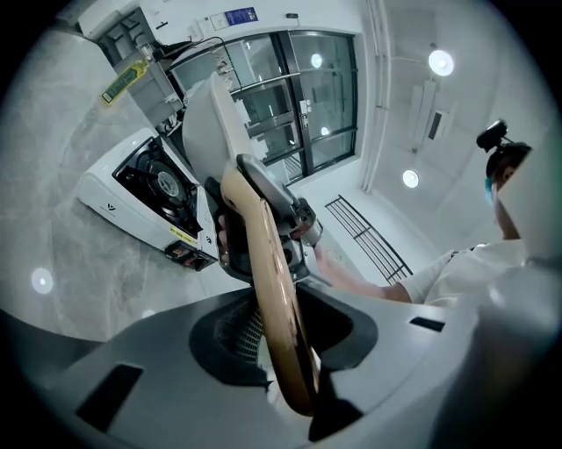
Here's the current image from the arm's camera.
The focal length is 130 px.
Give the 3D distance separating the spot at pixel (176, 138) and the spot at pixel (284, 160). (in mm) Approx. 2355 mm
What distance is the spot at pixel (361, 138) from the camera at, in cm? Approx. 314.1 cm
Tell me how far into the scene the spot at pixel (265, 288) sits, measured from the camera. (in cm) Approx. 8.7 cm
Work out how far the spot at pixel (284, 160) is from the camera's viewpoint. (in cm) Approx. 313.0 cm
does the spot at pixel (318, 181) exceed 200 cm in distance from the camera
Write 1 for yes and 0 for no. 1
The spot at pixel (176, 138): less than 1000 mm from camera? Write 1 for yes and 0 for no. 0
